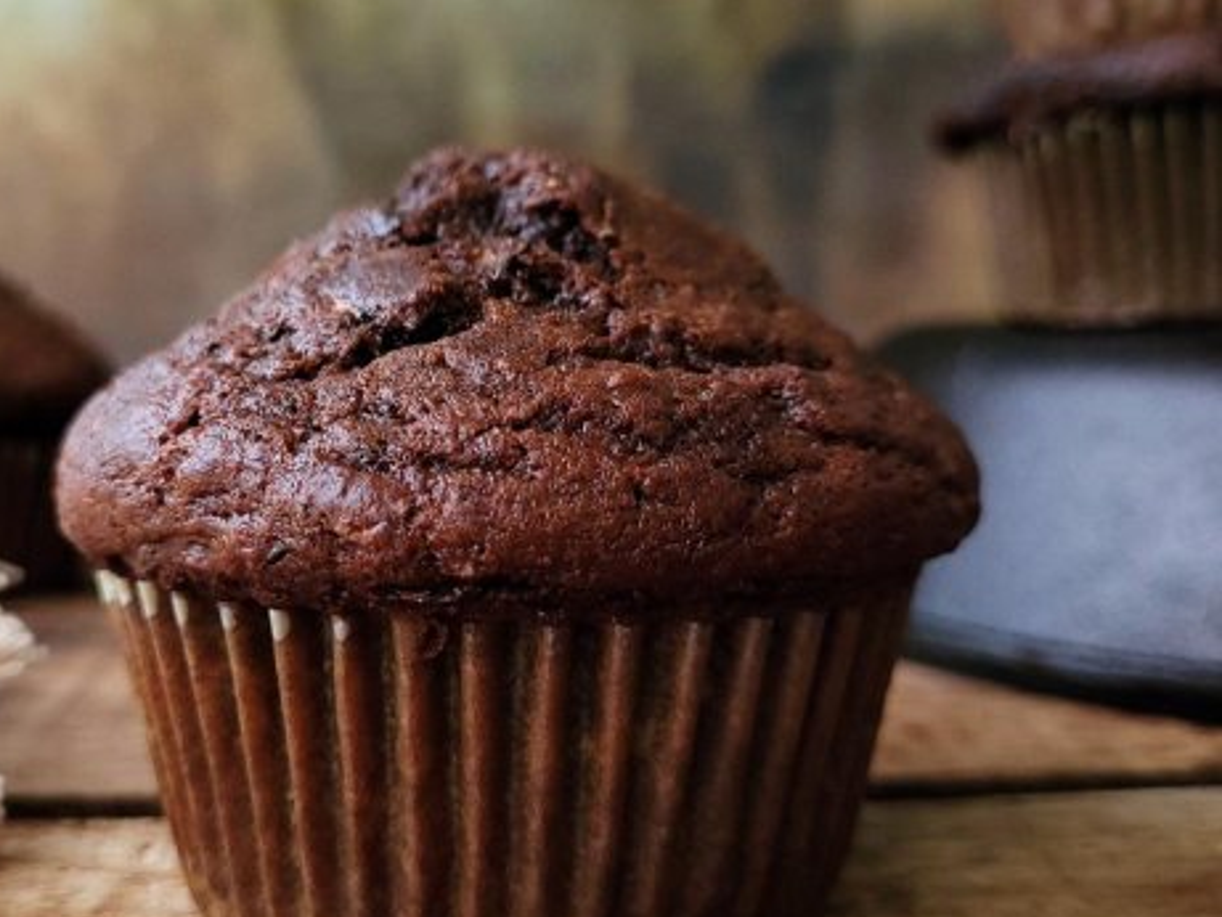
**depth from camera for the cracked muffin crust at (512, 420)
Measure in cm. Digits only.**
20.9

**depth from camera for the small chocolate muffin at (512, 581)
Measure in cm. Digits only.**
20.3

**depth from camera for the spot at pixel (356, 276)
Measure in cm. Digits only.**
22.4

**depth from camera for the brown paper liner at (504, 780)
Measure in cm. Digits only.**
21.3

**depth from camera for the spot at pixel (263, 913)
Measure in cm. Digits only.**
21.9

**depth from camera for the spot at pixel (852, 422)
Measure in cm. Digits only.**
21.8

